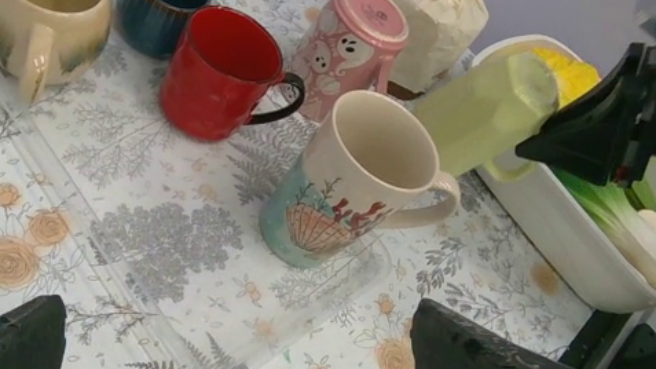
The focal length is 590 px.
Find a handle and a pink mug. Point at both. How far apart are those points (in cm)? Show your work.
Handle: pixel (261, 119), depth ≈ 55.4 cm
Pink mug: pixel (350, 47), depth ≈ 54.9 cm
Gap across the image ≈ 10.5 cm
Depth gap = 55.4 − 54.9 = 0.5 cm
Total distance = √(gap across the image² + depth gap²) = √(10.5² + 0.5²) = 10.5 cm
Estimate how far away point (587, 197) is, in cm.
65.7
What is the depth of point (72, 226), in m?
0.45
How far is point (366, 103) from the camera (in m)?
0.45
